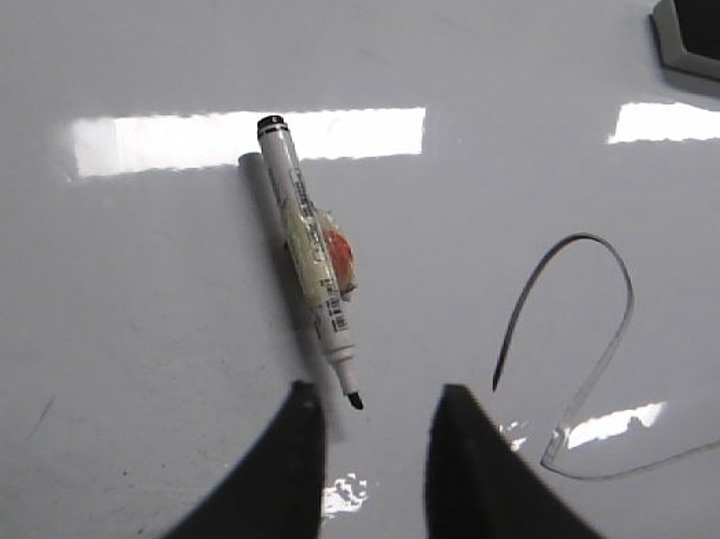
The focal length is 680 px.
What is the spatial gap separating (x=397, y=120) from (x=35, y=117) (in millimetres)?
168

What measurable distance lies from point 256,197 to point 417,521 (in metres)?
0.155

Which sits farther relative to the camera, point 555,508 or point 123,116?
point 123,116

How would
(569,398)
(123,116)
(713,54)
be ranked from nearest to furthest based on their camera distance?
(123,116)
(569,398)
(713,54)

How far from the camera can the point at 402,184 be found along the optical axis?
339 millimetres

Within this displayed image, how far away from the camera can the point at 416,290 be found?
32.2cm

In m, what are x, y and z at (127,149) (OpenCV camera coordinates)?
(-0.098, -0.051, 0.288)

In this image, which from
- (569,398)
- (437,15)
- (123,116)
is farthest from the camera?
(437,15)

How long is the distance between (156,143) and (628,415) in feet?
0.876

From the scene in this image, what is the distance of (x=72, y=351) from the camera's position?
25.7cm

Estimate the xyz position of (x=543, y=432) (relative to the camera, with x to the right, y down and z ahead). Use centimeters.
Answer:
(8.8, 7.8, 32.7)

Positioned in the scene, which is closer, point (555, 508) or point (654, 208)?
point (555, 508)

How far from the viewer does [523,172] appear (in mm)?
375

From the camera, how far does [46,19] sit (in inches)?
11.45

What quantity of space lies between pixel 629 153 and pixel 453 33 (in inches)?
5.28

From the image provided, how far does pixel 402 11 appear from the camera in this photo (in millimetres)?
376

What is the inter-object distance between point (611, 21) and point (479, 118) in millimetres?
154

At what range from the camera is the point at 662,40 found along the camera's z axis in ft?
1.504

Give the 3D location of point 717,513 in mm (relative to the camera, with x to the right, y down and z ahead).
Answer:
(187, 127, 358)

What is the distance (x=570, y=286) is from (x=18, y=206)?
0.264 metres

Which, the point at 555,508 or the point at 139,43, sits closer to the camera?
the point at 555,508

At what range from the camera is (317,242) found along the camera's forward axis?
0.950 ft

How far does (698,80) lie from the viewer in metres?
0.468
